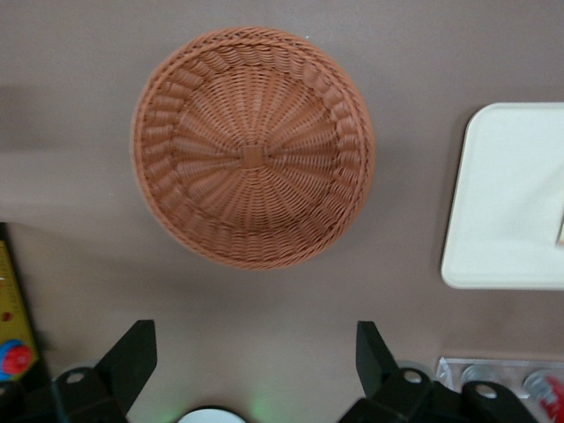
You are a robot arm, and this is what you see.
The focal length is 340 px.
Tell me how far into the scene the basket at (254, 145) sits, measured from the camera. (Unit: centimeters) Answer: 45.0 cm
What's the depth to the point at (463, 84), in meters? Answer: 0.422 m
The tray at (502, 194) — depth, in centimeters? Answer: 46.8 cm
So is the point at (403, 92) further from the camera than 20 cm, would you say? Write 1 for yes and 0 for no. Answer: 1
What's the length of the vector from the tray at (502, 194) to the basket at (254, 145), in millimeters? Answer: 347 mm
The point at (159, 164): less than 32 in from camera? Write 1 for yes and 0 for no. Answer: 1
